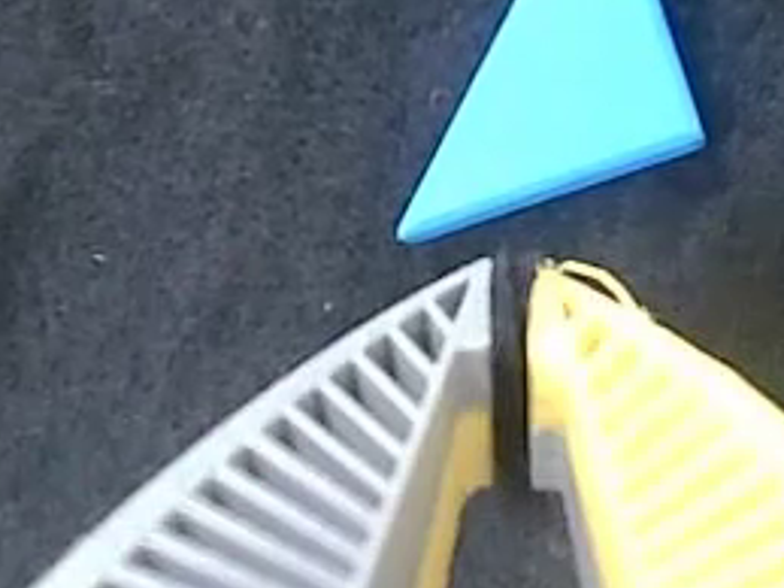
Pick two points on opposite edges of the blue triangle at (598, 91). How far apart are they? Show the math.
True span ~ 2.4 cm
Edge pixels: (494, 38), (701, 145)
Span in the image = sqrt((701 - 494)**2 + (145 - 38)**2) = 233 px
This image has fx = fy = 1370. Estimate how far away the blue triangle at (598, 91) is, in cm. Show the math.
Depth = focal length * true span / span in the image = 1370 * 2.4 / 233 = 14.1 cm
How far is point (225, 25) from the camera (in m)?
0.158
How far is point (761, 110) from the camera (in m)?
0.145
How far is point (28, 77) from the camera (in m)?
0.161
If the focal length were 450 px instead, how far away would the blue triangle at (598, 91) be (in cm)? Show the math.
Depth = focal length * true span / span in the image = 450 * 2.4 / 233 = 4.6 cm
